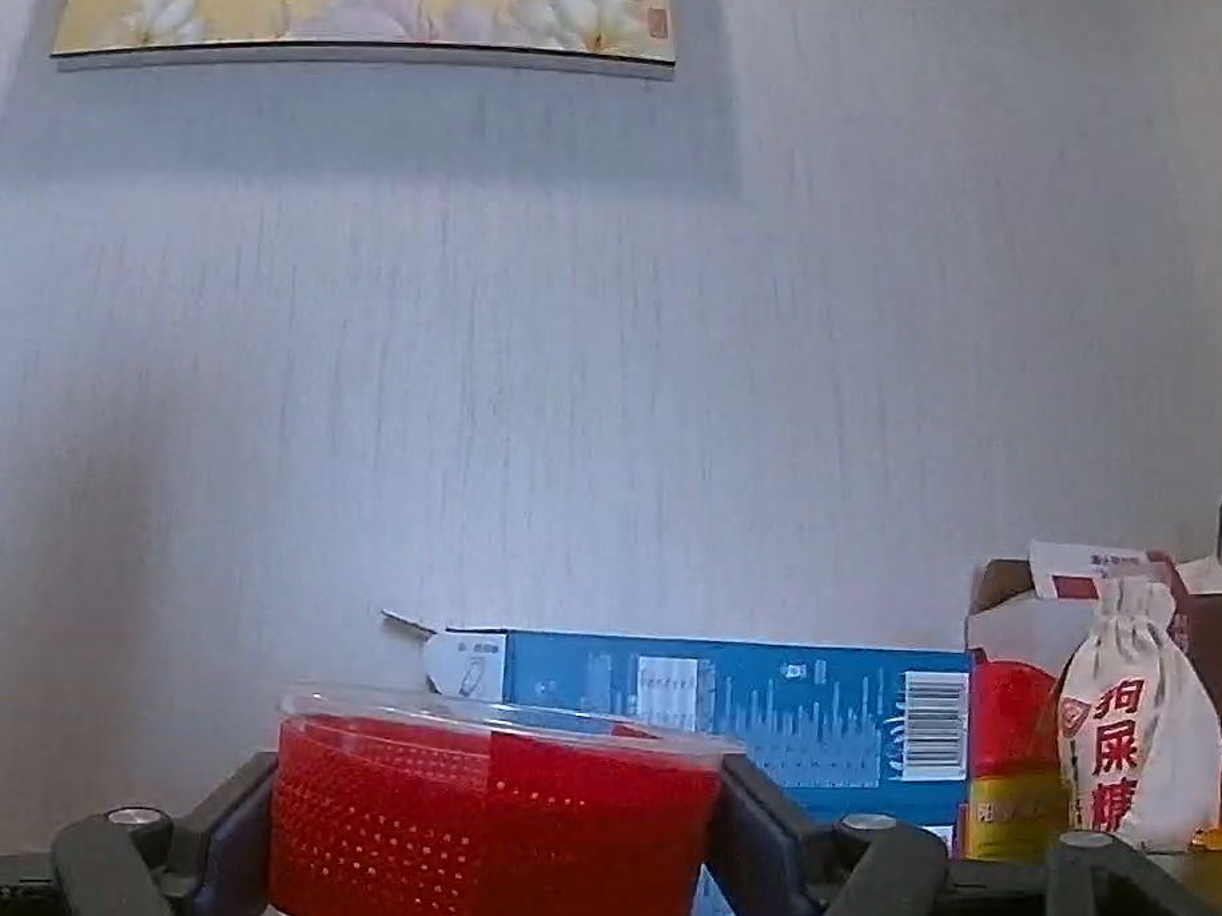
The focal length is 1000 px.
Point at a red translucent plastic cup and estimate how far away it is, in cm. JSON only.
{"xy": [537, 843], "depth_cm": 10.6}
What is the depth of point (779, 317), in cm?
93.7
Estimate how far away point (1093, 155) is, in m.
1.013
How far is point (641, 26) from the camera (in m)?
0.971
